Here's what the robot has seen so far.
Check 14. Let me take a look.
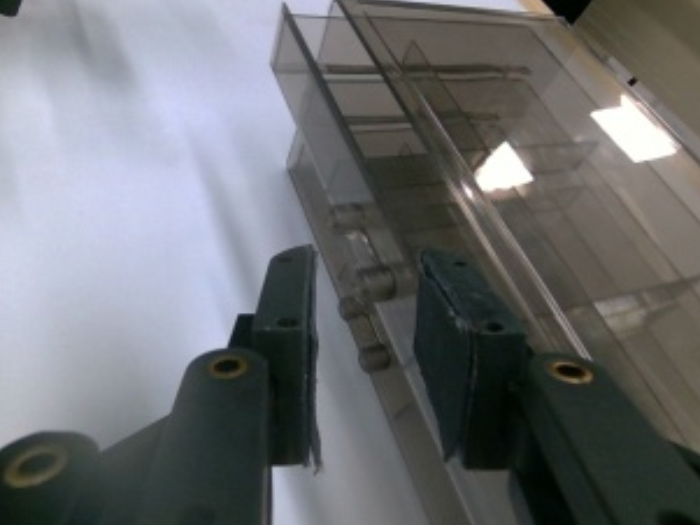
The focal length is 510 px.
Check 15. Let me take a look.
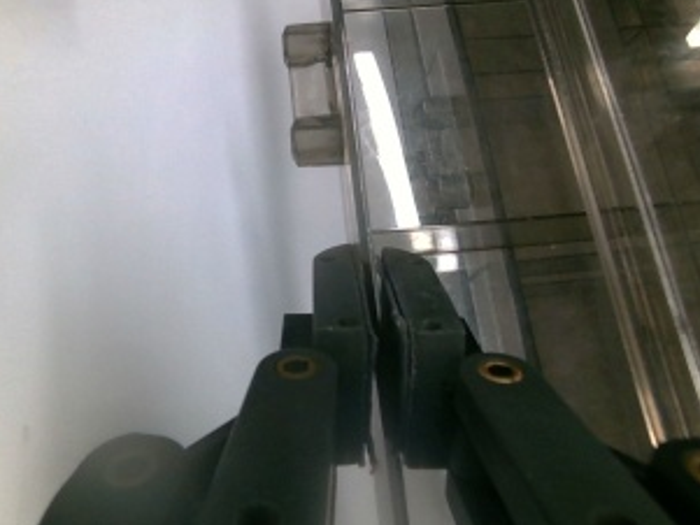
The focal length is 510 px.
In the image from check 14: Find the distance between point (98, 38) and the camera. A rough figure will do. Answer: 31 centimetres
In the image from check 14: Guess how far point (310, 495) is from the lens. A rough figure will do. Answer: 20 centimetres
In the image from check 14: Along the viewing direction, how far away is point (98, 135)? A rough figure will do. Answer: 27 centimetres
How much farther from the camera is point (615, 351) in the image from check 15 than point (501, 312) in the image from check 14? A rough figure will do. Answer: 9 centimetres
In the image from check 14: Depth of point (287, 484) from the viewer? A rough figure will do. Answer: 20 centimetres
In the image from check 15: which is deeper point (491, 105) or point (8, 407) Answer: point (491, 105)
